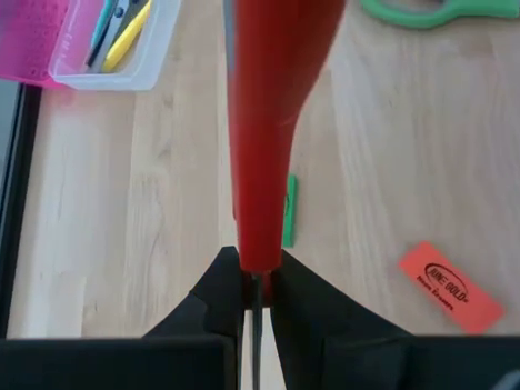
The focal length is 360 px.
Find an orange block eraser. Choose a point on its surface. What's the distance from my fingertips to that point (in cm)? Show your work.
Where the fingertips would meet: pixel (257, 266), depth ≈ 11.0 cm
Orange block eraser: pixel (467, 303), depth ≈ 18.4 cm
Forward = object depth - fingertip depth = 18.4 - 11.0 = 7.4 cm
Right of the fingertips ≈ 11.6 cm
Down from the fingertips ≈ 3.3 cm
Total distance = sqrt(forward^2 + right^2 + down^2) = sqrt(7.4^2 + 11.6^2 + 3.3^2) = 14.1 cm
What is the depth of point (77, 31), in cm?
38.6
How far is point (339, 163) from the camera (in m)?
0.238
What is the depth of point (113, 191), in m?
0.339
